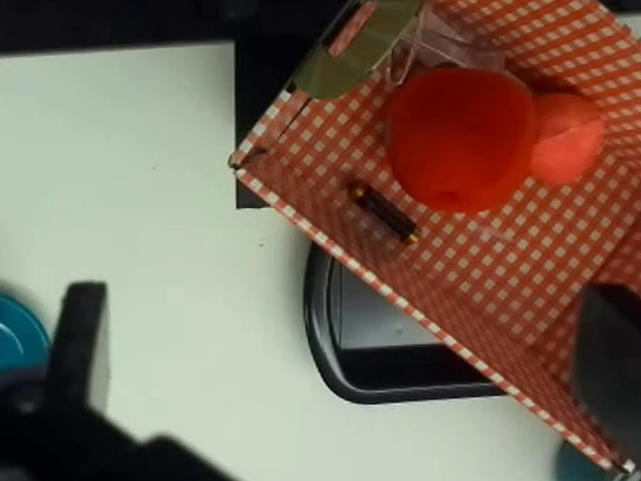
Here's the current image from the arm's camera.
<question>Tell me how far into the scene point <377, 323> sits, measured from the camera. [centimetres]</question>
<answer>About 60.3 centimetres</answer>
<question>Measure the straight-line distance from point <307, 168> to point <377, 323>. [centimetres]</question>
<answer>About 13.1 centimetres</answer>
<question>So how far away from us is point <131, 117> in this picture in centimetres?</question>
<answer>About 53.0 centimetres</answer>
<question>Depth to point <229, 177>, please. [centimetres]</question>
<answer>About 55.7 centimetres</answer>
<question>Please report the distance between the lens and point <463, 374>. [centimetres]</question>
<answer>About 61.8 centimetres</answer>
